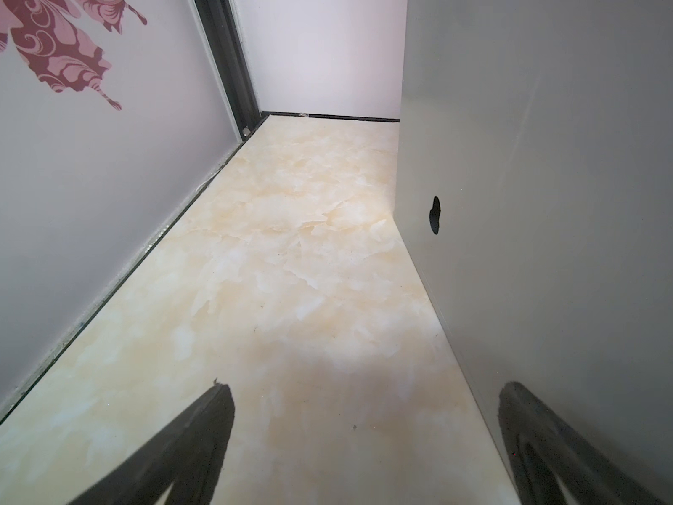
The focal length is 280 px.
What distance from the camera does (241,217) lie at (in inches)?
11.24

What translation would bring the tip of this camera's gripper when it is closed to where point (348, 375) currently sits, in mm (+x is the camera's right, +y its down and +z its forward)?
(0, 24, 83)

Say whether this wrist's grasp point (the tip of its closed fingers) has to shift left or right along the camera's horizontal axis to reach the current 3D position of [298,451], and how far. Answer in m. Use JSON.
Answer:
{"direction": "left", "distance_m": 0.027}

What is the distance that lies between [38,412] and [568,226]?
28.4 cm

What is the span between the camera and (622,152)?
0.057 m

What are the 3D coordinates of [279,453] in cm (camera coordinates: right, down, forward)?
(-2.9, 10.0, 15.9)

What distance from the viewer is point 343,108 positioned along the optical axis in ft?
1.405

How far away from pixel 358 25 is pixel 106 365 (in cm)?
41.2

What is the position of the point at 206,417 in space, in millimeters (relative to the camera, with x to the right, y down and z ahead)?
(-37, 45, 88)

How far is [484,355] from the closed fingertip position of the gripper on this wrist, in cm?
8.0

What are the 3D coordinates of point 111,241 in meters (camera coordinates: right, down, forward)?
(-0.225, -0.011, 0.308)

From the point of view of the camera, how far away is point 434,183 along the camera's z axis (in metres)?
0.159

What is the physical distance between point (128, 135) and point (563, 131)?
37.1 cm

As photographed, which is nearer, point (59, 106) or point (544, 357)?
point (544, 357)

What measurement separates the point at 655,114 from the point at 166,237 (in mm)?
317

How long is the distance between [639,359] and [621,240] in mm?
27

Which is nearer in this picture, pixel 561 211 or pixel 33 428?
pixel 561 211

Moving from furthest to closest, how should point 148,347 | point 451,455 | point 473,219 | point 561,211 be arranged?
point 148,347, point 451,455, point 473,219, point 561,211

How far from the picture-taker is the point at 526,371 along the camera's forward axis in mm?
107

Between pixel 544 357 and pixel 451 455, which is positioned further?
pixel 451 455

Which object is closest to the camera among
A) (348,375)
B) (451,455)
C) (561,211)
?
(561,211)

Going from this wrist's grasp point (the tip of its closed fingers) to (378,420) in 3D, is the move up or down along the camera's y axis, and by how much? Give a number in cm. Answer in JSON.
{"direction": "down", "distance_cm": 4.2}

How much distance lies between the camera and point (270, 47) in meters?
0.398

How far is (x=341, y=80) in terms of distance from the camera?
0.401 metres

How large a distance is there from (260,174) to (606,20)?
31.5 centimetres

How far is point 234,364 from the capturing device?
0.631 ft

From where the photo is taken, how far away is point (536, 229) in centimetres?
8.7
